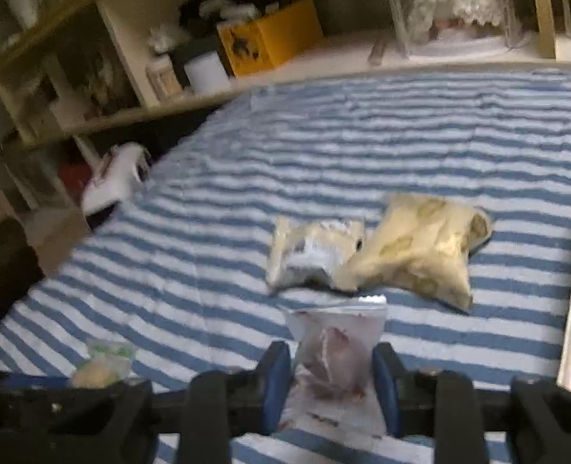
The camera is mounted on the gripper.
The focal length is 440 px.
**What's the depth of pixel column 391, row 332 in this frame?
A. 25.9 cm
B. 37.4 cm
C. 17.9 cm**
A. 25.9 cm

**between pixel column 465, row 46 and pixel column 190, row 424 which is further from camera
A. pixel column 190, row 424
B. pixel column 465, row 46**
B. pixel column 465, row 46

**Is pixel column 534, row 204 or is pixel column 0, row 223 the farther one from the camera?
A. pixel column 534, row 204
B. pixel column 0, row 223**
B. pixel column 0, row 223

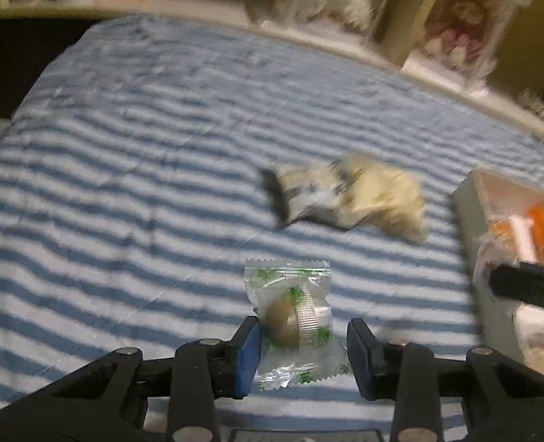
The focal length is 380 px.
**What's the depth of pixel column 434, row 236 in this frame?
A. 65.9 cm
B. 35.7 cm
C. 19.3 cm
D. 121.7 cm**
B. 35.7 cm

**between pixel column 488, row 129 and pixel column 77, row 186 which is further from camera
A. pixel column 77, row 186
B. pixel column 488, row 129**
B. pixel column 488, row 129

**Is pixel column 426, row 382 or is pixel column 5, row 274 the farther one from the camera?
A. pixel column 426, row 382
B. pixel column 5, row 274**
B. pixel column 5, row 274

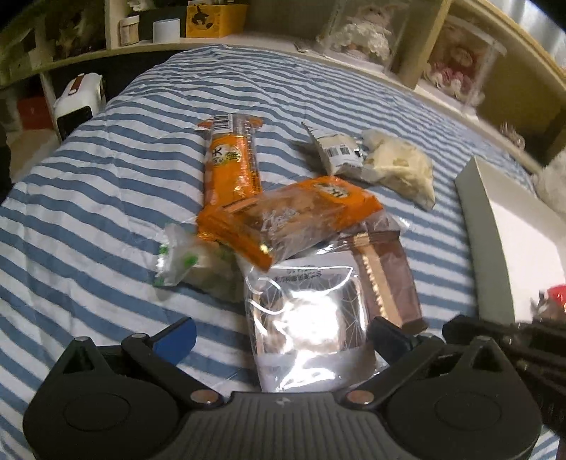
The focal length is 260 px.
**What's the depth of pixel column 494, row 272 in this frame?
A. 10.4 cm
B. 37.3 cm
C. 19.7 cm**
C. 19.7 cm

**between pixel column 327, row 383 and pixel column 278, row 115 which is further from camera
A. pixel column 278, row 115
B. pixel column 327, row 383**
A. pixel column 278, row 115

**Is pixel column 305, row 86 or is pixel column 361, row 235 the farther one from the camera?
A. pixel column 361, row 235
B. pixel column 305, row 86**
B. pixel column 305, row 86

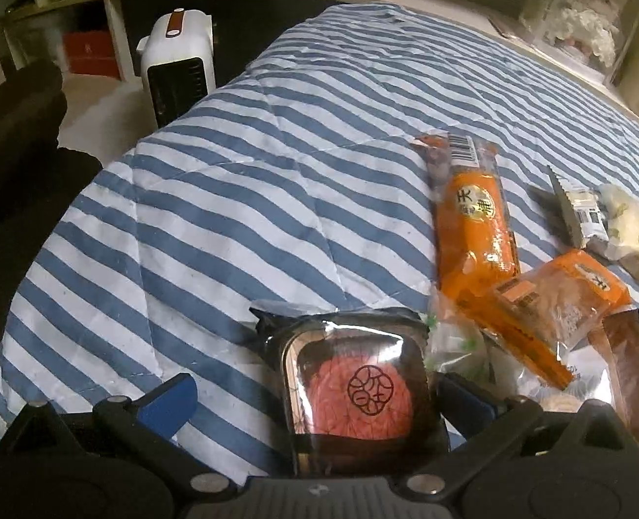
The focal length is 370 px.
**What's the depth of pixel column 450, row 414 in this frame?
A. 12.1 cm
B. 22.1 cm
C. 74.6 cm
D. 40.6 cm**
A. 12.1 cm

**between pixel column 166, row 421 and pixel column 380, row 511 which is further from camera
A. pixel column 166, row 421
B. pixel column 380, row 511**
A. pixel column 166, row 421

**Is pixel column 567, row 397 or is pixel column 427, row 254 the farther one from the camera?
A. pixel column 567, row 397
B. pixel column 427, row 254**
B. pixel column 427, row 254

